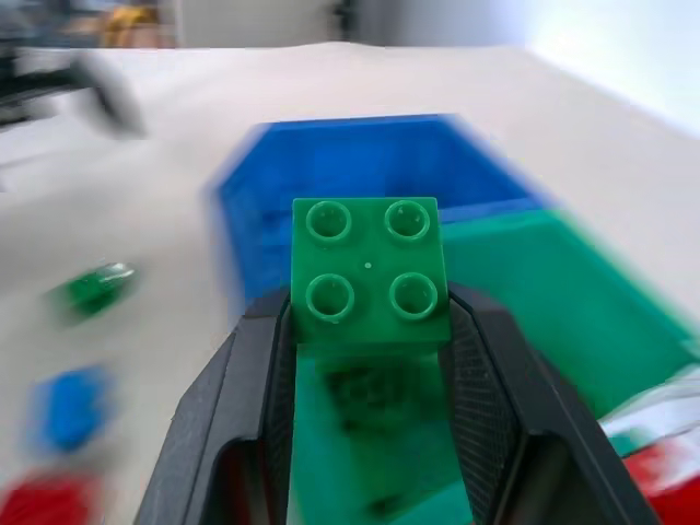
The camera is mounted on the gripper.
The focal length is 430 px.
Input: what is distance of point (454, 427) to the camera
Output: 8.1 centimeters
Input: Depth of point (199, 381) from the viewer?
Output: 6.5 centimeters
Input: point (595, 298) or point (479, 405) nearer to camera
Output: point (479, 405)
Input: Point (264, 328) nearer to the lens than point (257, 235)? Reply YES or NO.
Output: YES
